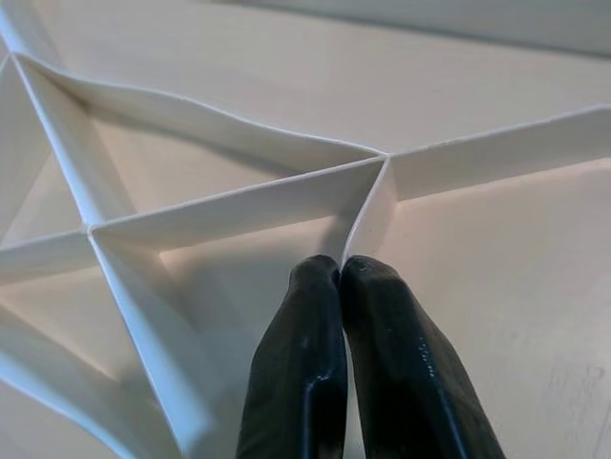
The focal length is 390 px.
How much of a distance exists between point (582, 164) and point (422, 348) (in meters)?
0.09

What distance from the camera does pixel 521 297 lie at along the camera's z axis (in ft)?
0.36

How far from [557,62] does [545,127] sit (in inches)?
1.28

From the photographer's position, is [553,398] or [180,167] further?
[180,167]

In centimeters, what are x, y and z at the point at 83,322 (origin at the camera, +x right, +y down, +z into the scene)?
(-9.1, 3.7, 15.2)

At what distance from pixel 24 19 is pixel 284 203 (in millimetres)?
167

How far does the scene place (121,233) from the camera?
13.6cm

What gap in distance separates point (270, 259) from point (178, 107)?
7.3 centimetres

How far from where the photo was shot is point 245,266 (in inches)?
5.33

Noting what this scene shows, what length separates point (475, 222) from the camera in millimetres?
116

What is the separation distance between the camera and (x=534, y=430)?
99 mm

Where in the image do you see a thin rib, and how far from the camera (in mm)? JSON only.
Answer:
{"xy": [368, 206], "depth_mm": 109}

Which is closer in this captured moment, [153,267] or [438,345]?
[438,345]

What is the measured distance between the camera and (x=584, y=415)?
0.10 metres

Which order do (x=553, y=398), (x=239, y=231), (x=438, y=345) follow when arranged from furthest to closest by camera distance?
(x=239, y=231) > (x=553, y=398) > (x=438, y=345)

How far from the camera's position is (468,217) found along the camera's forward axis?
4.62 inches

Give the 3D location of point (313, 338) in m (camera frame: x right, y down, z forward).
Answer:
(0.000, 0.018, 0.064)

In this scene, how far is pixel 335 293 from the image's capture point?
0.251 ft
